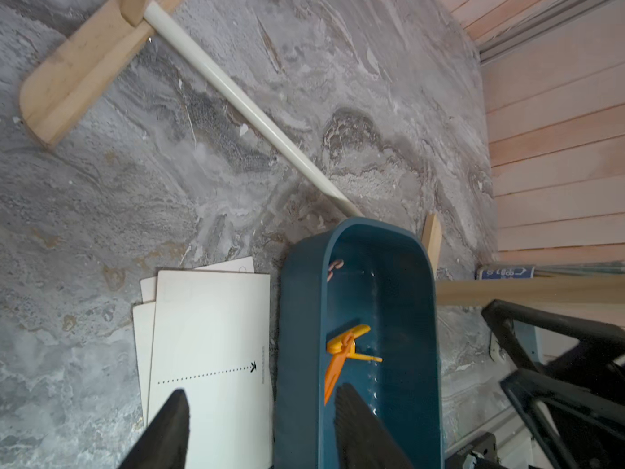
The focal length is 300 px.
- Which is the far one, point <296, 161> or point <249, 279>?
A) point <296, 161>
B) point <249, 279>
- A)
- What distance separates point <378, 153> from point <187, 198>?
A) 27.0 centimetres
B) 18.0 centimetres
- A)
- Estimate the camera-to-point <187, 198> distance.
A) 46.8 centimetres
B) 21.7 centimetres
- B)
